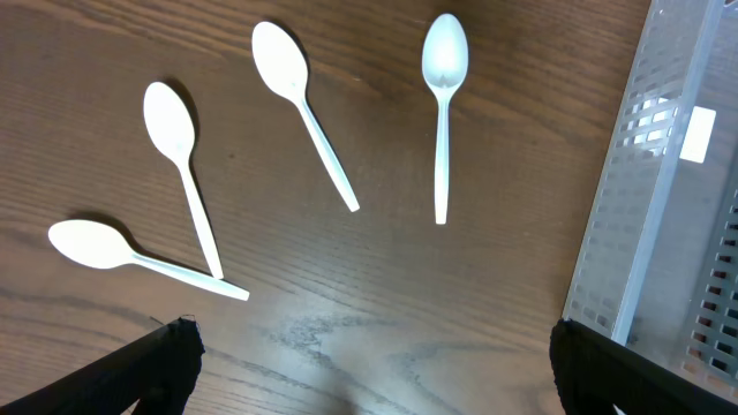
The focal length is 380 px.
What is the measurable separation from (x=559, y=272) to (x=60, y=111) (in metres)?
0.447

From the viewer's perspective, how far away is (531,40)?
12.23 inches

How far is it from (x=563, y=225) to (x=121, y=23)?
41.1 cm

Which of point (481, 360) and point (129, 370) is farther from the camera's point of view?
point (481, 360)

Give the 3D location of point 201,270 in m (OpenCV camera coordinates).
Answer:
(-0.147, 0.053, 0.320)

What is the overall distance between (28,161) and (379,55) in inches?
12.35

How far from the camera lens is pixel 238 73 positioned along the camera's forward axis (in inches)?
12.34

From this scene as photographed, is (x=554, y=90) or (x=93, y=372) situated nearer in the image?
(x=93, y=372)

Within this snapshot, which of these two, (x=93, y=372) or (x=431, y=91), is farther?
(x=431, y=91)

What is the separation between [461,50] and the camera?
302 mm

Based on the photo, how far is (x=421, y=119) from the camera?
314 millimetres

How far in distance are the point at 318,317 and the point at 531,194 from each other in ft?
0.684

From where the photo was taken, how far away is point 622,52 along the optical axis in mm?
311

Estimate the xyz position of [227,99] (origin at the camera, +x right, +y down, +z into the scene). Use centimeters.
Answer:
(-12.2, -9.2, 31.4)

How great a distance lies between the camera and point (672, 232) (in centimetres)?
31.4

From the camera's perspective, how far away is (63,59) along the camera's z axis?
0.314m

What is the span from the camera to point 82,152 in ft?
1.039

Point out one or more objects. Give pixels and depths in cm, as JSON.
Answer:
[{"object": "brown wooden table", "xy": [346, 311], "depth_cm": 32.1}]
